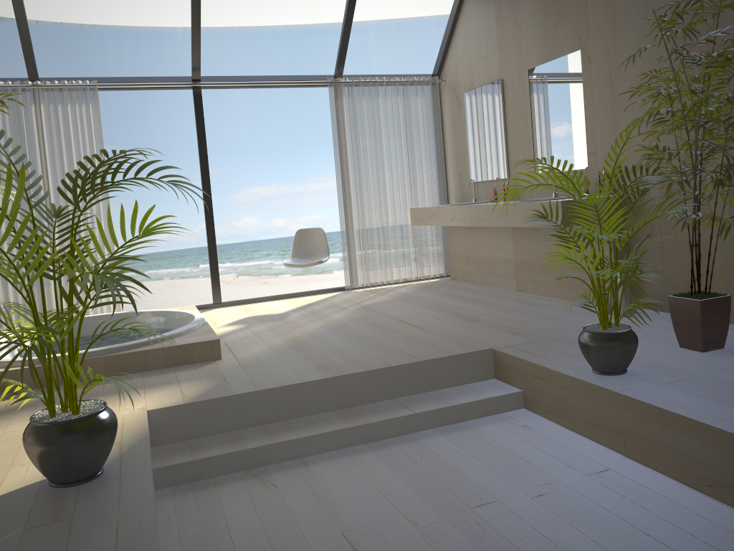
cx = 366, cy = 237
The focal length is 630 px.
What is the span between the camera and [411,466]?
2.70 metres

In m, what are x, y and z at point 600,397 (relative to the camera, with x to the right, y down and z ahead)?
(1.00, 0.69, 2.73)

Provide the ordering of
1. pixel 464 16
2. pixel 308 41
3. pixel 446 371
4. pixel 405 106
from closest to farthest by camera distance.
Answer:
1. pixel 446 371
2. pixel 464 16
3. pixel 405 106
4. pixel 308 41

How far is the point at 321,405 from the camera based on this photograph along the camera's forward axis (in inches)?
126

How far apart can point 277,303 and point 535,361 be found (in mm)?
3214

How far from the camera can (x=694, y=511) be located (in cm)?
215

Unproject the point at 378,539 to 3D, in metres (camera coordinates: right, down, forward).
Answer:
(0.04, 1.02, 2.14)

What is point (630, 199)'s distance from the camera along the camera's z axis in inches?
118

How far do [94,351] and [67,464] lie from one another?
1630 millimetres

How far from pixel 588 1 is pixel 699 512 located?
11.6ft

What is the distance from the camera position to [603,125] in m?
4.46

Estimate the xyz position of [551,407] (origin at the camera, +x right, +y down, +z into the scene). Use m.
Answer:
(0.89, 0.82, 3.07)

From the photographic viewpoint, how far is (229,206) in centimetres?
1606

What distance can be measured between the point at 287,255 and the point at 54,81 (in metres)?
11.3

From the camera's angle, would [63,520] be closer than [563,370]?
Yes

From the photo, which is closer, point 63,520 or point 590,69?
point 63,520

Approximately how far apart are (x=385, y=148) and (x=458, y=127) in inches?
30.2

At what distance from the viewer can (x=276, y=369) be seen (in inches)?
136

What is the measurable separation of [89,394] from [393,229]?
3712 mm

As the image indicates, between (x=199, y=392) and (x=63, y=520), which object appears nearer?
(x=63, y=520)

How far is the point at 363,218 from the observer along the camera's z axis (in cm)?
633

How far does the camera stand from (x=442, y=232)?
21.7 feet

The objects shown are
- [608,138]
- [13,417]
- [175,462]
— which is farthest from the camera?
[608,138]
